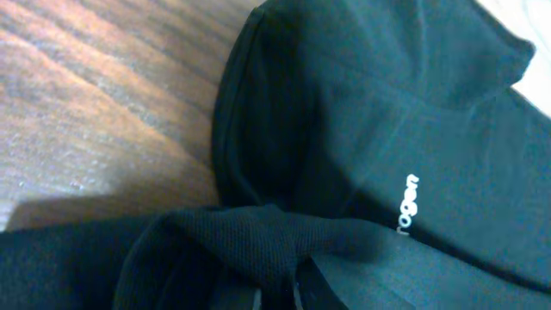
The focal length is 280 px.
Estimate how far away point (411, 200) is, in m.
0.17
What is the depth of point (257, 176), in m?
0.14
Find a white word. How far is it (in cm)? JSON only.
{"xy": [407, 207], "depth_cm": 17.3}
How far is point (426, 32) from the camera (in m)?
0.19
